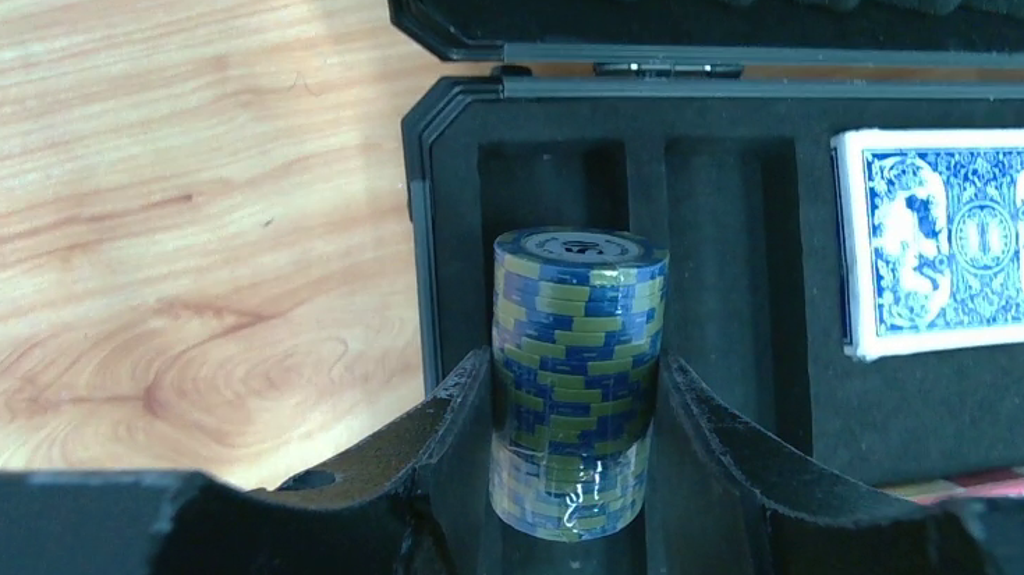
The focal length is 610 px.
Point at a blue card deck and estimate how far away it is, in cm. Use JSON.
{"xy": [971, 205], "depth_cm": 17.9}
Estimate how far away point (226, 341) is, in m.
0.192
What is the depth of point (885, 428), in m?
0.180
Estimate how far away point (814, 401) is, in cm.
17.5
